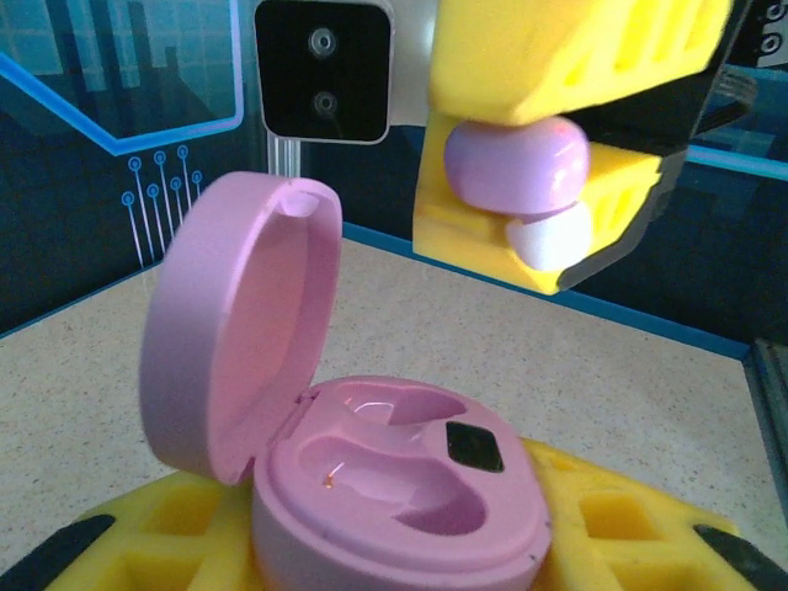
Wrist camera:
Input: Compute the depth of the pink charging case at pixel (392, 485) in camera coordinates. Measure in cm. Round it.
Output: 6 centimeters
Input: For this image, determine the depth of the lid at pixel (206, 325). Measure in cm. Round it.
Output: 5 centimeters
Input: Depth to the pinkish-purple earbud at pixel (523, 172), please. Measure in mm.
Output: 65 millimeters
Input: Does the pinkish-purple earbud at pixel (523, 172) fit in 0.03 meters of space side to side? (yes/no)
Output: Yes
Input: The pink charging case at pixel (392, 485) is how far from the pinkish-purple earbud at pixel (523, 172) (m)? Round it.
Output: 0.04 meters
